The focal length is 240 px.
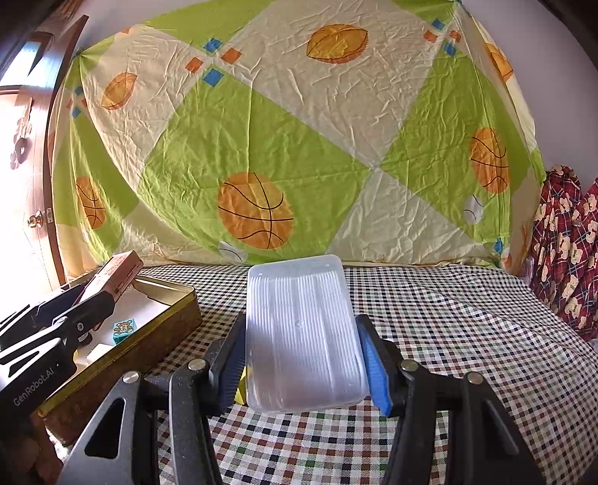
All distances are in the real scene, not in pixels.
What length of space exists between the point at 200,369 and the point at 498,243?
62.0 cm

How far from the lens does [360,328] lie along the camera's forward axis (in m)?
0.101

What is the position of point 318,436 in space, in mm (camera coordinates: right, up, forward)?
(15, -151, 136)

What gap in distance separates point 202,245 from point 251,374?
464mm

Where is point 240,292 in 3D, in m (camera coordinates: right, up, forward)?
(-0.104, -0.087, 0.397)

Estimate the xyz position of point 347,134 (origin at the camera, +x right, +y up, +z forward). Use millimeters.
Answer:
(92, 208, 409)

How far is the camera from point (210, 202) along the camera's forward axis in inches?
17.93

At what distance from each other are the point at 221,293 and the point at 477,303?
45.2cm

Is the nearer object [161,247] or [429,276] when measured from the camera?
[429,276]

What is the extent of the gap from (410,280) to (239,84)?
518 millimetres

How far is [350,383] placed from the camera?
8.3 cm

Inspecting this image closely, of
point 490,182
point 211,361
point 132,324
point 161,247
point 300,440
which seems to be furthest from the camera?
point 161,247

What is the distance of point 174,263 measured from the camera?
0.531 metres

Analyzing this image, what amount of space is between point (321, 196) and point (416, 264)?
249 mm

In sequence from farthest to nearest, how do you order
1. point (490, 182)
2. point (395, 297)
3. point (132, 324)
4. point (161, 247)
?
1. point (161, 247)
2. point (490, 182)
3. point (395, 297)
4. point (132, 324)

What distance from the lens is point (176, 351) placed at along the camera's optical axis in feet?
0.771

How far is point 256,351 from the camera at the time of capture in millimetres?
97

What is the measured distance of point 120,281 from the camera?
13.7cm

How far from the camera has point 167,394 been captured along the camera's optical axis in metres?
0.058

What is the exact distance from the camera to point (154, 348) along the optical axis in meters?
0.210

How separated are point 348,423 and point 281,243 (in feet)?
1.191

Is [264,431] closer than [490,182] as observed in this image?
Yes

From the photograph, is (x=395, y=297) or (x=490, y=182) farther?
(x=490, y=182)
